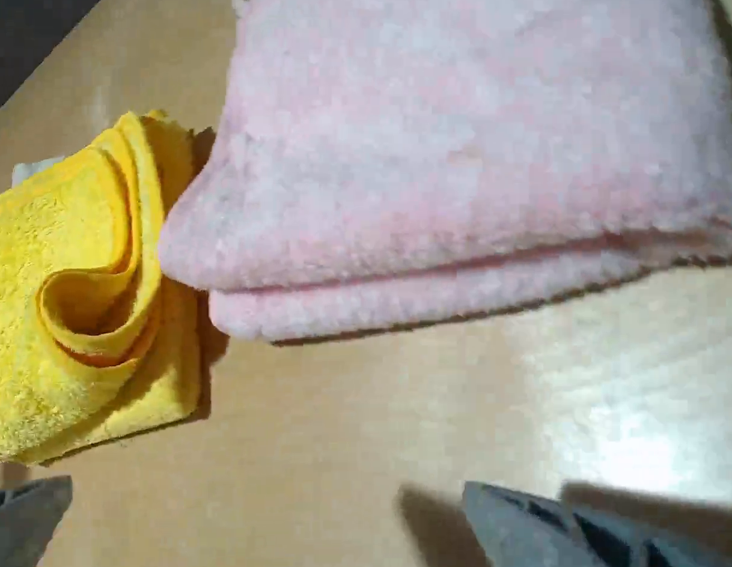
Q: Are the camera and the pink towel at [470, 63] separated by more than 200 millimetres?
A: No
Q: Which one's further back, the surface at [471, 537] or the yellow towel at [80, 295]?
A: The yellow towel at [80, 295]
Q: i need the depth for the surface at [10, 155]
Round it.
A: ~50 centimetres
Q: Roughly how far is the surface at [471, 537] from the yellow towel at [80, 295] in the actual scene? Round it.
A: ~17 centimetres
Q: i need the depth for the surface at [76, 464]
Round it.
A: ~29 centimetres
